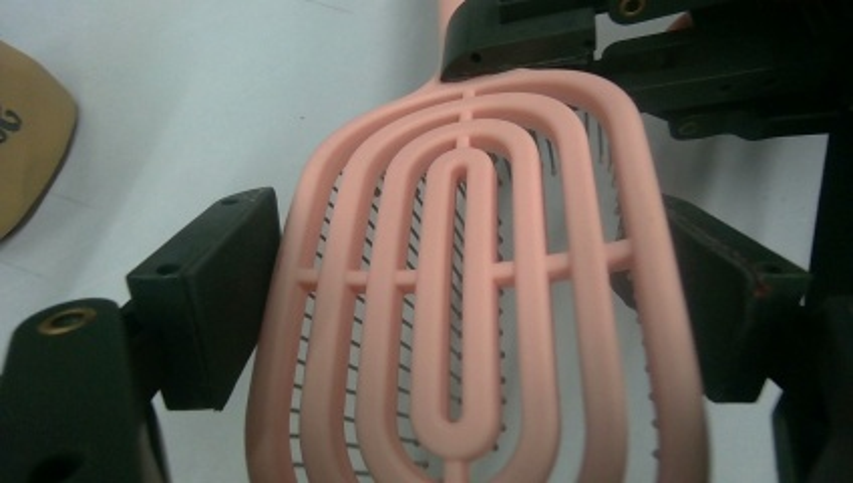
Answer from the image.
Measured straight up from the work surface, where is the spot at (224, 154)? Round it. 0 inches
